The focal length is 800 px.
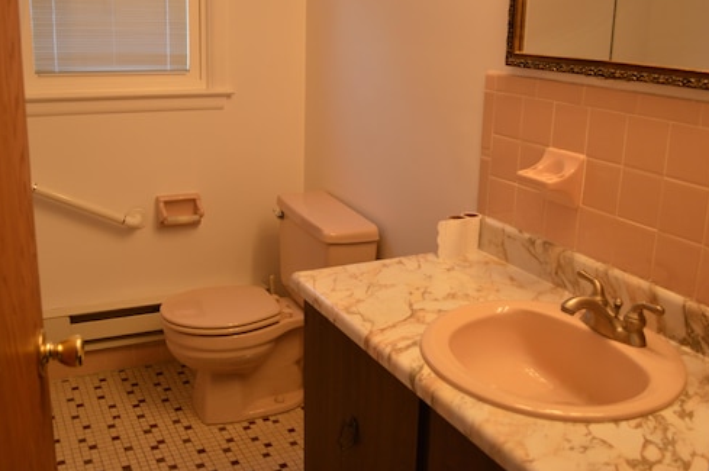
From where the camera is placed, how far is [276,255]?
333 centimetres

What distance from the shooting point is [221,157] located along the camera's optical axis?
3.12 metres

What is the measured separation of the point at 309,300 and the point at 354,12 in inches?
49.0

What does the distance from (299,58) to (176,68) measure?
1.58 feet

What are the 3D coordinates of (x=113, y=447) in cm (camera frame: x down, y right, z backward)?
(70, -79, -264)

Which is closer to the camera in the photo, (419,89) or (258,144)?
(419,89)

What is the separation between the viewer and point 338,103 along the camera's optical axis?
2.89 m

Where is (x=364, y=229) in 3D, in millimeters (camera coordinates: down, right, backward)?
(-19, 33, -2591)

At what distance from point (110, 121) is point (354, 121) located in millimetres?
909

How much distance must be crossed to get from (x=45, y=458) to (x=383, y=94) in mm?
1656

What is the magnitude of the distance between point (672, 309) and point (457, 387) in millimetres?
501

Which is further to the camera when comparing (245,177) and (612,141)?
(245,177)

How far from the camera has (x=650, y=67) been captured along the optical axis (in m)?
1.57

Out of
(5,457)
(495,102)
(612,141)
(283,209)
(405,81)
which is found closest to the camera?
(5,457)

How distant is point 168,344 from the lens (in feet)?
8.91

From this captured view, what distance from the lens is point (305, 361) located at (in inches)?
79.5

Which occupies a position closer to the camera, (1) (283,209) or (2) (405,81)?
(2) (405,81)

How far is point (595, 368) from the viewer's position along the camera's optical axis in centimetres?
161

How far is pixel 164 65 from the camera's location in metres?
2.99

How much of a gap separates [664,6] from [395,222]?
3.94 ft

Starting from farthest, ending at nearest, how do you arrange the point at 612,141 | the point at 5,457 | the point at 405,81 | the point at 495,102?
the point at 405,81 → the point at 495,102 → the point at 612,141 → the point at 5,457

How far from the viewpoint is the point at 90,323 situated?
3050 millimetres

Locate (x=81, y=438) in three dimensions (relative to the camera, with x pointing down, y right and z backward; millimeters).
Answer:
(679, -913, -2684)
